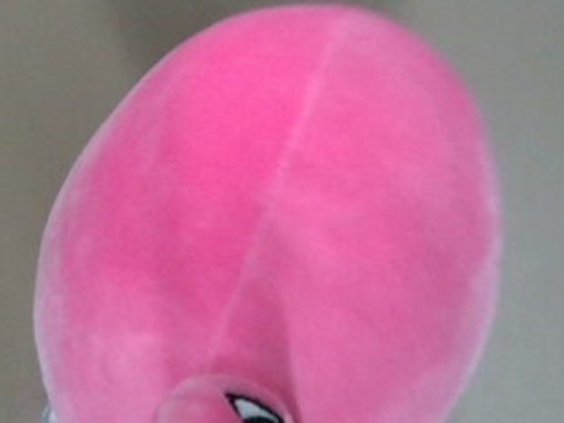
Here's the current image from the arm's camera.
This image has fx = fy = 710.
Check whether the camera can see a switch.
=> No
